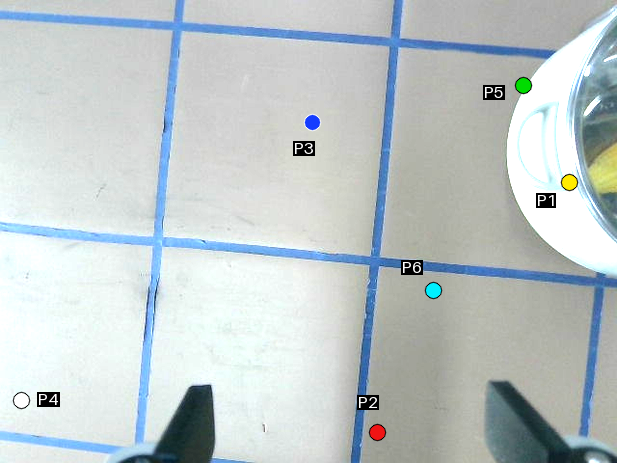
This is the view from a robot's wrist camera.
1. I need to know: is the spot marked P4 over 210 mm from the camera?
yes
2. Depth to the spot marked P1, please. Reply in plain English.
Depth: 348 mm.
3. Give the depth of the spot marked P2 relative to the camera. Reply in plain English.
That's 483 mm.
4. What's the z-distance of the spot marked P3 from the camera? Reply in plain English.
Around 484 mm.
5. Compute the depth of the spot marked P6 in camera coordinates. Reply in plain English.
Estimated at 480 mm.
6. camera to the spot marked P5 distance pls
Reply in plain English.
Close to 475 mm.
